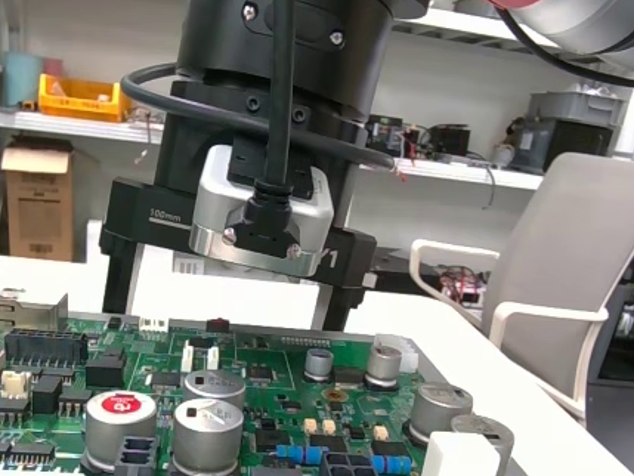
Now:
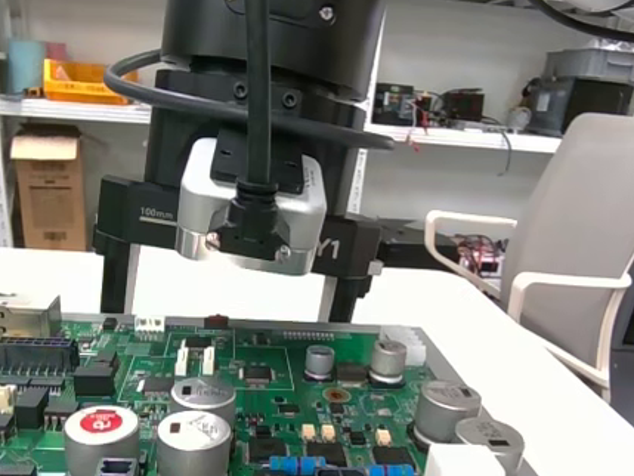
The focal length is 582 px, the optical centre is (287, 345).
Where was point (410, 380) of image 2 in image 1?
[403, 385]
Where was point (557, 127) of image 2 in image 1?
[539, 165]
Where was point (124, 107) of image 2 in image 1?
[119, 124]
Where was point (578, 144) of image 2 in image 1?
[560, 181]
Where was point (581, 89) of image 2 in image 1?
[563, 130]
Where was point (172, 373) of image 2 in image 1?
[178, 369]
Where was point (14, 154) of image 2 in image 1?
[4, 165]
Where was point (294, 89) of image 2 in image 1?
[303, 105]
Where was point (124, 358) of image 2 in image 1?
[131, 355]
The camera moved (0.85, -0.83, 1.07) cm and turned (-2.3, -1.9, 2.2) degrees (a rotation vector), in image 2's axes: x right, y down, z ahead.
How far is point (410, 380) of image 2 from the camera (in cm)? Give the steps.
In image 1: (403, 385)
Lens distortion: small
With the camera's turn undone = (403, 385) rotated by (2.3, 1.9, -2.2) degrees = (424, 357)
Disparity in y = 357 − 380 = -23 px
Pixels from centre = 357 − 345 = 12 px
Depth = (focal length × move down − pixels from centre × move ahead) ÷ disparity = (582 × (-0.83) − 12 × 1.07) ÷ (-23) = (-483.06 − 12.84) ÷ (-23) = -495.9 ÷ (-23) = 21.6 cm
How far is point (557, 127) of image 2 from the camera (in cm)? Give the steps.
In image 1: (539, 165)
Lens distortion: small
With the camera's turn undone = (539, 165) rotated by (2.3, 1.9, -2.2) degrees = (558, 126)
Disparity in x = 558 − 557 = 1 px, too small to triangulate
Depth ≈ 252.9 cm
